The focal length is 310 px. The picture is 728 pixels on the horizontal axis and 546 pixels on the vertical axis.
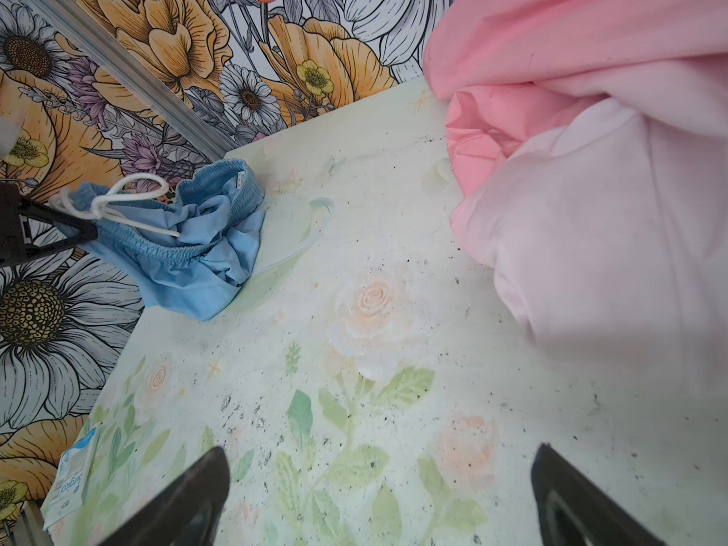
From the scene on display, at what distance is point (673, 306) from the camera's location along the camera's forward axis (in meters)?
0.099

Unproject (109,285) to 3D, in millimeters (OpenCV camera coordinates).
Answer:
(-501, 25, 630)

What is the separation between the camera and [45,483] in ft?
1.806

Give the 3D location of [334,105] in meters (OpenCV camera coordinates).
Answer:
(-0.053, -0.285, 0.577)

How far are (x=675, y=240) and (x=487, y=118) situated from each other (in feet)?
0.636

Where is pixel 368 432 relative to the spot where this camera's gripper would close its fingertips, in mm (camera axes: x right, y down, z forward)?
(0, 73, 161)

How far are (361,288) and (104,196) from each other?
1.127ft

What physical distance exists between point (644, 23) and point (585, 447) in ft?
0.682

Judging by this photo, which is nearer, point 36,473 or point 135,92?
point 36,473

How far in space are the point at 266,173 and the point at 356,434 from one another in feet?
1.564

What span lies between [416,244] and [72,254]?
648 mm

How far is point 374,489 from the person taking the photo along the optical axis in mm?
231

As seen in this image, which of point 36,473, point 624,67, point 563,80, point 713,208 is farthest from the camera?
point 36,473

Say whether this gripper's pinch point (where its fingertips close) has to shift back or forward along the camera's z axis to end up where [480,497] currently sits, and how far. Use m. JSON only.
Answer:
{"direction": "forward", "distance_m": 0.099}

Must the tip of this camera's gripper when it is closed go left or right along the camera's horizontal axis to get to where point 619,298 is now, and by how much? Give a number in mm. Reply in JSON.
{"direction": "right", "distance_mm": 89}

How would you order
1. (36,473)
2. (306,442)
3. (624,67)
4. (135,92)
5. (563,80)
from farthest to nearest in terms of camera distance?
(135,92)
(36,473)
(306,442)
(563,80)
(624,67)

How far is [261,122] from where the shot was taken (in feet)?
2.230

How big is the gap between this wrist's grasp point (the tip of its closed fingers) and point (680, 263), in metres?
0.119

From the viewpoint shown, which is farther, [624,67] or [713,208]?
[624,67]

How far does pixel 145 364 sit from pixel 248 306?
24.3 centimetres

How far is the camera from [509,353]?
0.720ft

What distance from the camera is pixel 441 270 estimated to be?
11.13 inches

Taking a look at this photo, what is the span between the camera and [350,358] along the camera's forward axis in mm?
297

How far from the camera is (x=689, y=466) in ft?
0.482

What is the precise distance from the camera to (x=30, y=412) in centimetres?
54.1

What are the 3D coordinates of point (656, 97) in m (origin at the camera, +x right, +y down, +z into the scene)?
(0.114, -0.064, 0.116)

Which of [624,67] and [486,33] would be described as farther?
[486,33]
